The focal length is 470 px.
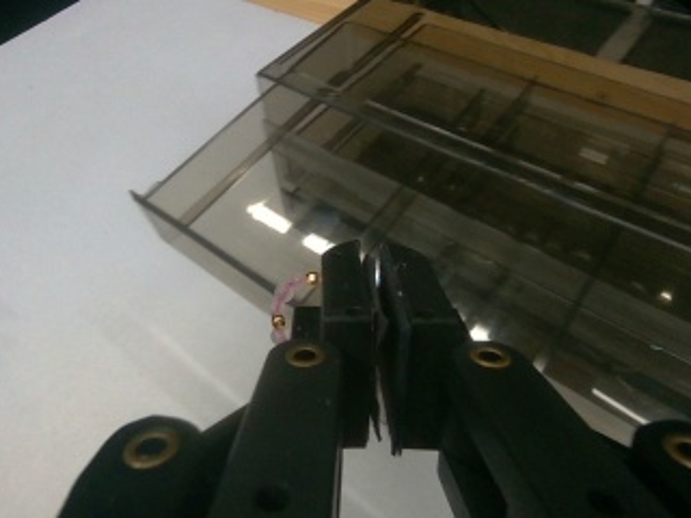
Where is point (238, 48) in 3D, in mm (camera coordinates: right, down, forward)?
(-92, -181, 397)

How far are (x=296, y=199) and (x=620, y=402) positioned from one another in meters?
0.178

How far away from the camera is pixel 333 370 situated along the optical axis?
0.069m

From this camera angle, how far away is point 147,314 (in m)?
0.252

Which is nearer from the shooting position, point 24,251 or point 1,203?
point 24,251

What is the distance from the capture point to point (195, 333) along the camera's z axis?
24.4 centimetres

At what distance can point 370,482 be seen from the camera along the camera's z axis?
0.201 metres

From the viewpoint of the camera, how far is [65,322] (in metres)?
0.250

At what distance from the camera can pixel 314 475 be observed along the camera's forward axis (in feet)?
0.163

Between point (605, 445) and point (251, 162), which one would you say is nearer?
point (605, 445)

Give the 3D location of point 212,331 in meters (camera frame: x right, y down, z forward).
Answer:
(-0.070, 0.038, 0.244)

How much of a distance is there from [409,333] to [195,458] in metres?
0.037

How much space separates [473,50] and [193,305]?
0.211 metres

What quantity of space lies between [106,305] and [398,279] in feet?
0.724

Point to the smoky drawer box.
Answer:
(534, 203)

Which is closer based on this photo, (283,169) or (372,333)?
(372,333)

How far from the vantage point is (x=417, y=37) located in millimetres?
275

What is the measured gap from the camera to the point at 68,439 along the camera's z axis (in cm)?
21.4
